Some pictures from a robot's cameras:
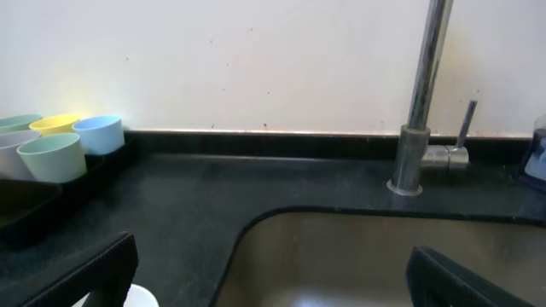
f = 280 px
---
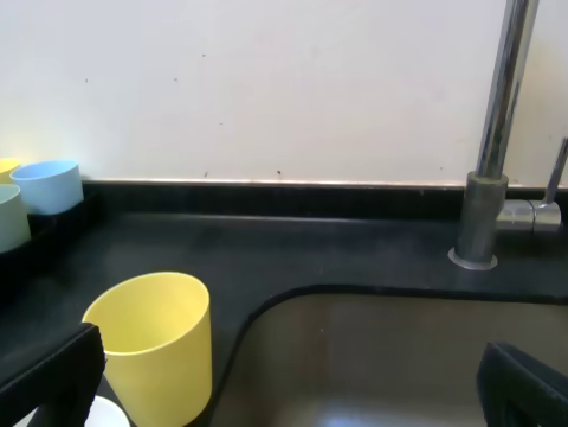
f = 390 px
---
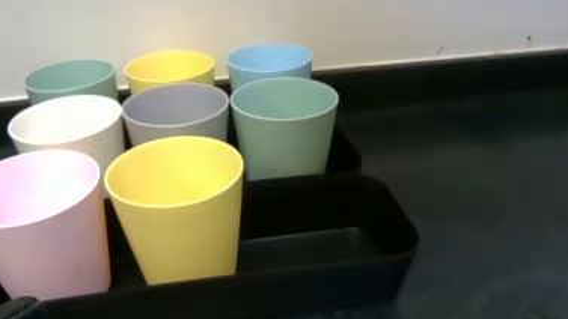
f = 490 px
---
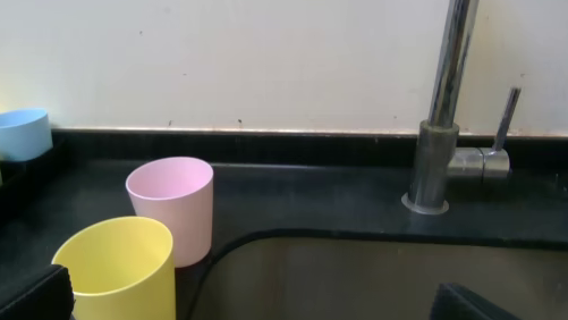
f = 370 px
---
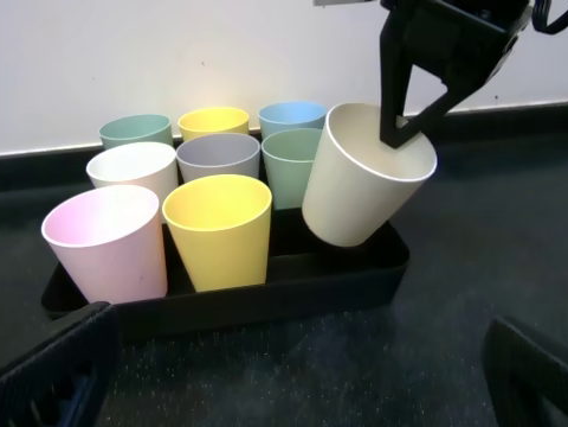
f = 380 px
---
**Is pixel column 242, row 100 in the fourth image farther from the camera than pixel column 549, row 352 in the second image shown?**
yes

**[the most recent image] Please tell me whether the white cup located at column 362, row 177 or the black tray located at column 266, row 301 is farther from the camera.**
black tray

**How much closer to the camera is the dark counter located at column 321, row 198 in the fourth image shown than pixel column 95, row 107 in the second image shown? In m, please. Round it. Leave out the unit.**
0.07

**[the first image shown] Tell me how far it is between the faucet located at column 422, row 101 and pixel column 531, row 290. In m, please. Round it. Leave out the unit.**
0.28

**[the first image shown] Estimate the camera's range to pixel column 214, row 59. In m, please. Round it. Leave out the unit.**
0.46

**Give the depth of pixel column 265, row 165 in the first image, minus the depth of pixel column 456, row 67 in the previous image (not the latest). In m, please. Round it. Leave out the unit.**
0.12

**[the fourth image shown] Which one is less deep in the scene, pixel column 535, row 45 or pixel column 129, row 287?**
pixel column 129, row 287

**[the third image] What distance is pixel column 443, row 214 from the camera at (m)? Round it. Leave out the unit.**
0.37

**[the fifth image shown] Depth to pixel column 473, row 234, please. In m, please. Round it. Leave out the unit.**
0.36

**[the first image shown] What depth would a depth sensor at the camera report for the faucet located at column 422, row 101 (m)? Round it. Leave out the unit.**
0.36

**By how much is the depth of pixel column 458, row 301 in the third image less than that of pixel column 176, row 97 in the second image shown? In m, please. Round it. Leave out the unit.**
0.19

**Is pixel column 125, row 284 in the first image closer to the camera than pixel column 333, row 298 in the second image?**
yes

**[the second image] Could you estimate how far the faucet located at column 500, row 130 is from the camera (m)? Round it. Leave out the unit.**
0.35

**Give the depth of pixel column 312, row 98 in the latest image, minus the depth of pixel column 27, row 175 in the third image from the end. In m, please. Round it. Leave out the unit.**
0.20

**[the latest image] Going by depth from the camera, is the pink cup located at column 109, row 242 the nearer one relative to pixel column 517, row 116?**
yes

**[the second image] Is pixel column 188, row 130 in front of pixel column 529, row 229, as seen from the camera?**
no

